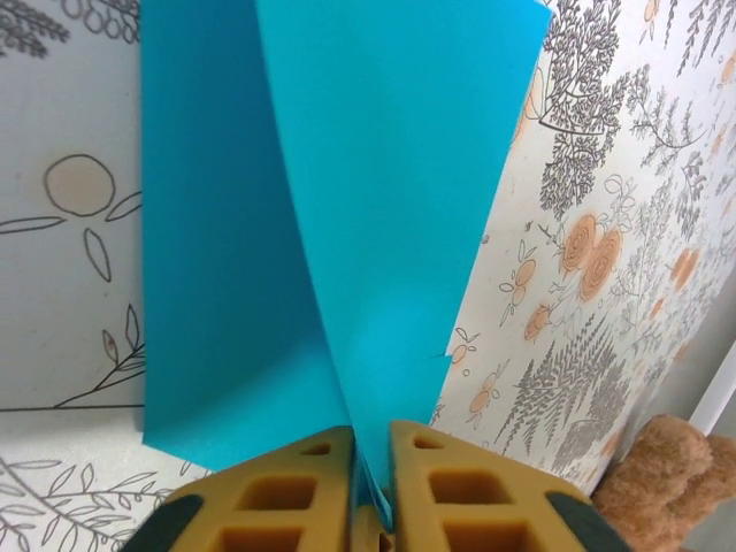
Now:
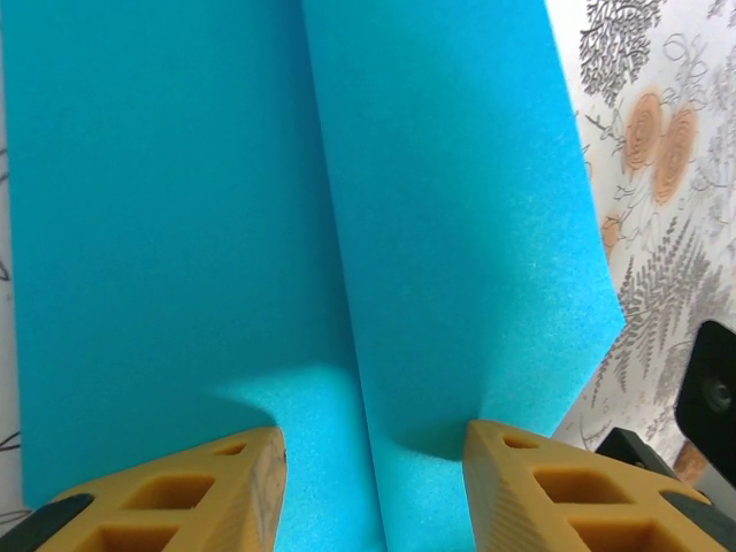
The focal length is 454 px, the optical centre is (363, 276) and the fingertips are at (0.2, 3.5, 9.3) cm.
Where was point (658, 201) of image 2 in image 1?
[582, 299]
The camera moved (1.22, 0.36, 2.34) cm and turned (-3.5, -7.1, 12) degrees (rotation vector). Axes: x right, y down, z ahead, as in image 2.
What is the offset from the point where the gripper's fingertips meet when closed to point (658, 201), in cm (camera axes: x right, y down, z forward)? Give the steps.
In image 1: (582, 299)
Lens distortion: small
With the camera's turn undone = (582, 299) rotated by (3.5, 7.1, -12) degrees = (653, 216)
Shift in y = 216 − 201 = 15 px
Pixels from centre = 216 − 276 = -60 px
Depth = (focal length × move down − pixels from centre × move ahead) ÷ shift = (454 × 0.36 − (-60) × 2.34) ÷ 15 = (163.44 − (-140.4)) ÷ 15 = 303.84 ÷ 15 = 20.3 cm
Right of the camera ≈ 13.4 cm
Down from the camera ≈ -3.4 cm
Offset = (right, down, depth) − fingertips = (13.4, -3.4, 20.3) − (0.2, 3.5, 9.3) = (13.2, -6.9, 11.0) cm
If I closed now, would that point be between the fingertips? no
